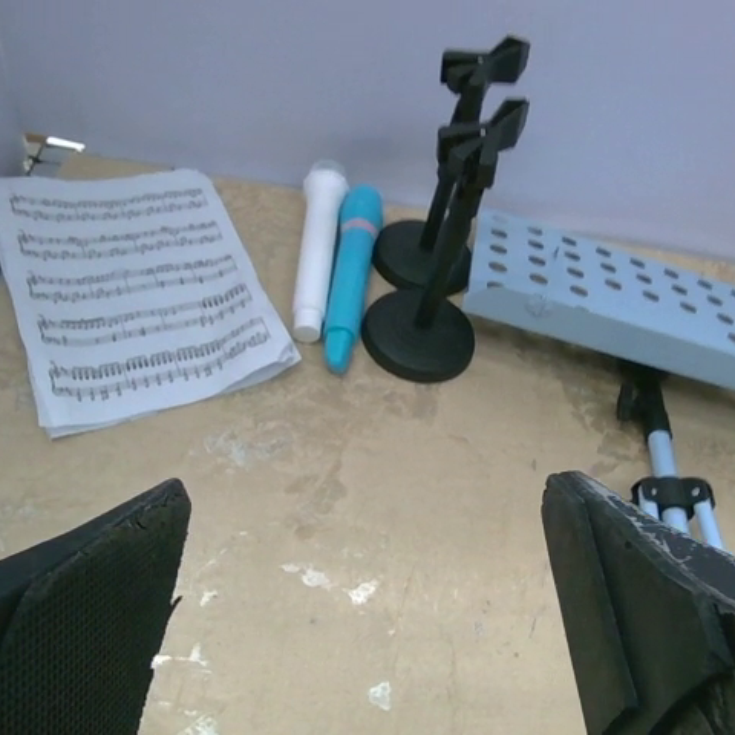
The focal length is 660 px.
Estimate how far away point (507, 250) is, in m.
0.696
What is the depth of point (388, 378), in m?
0.597
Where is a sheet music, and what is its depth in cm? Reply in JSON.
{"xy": [150, 328], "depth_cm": 57.0}
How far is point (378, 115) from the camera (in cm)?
70.5
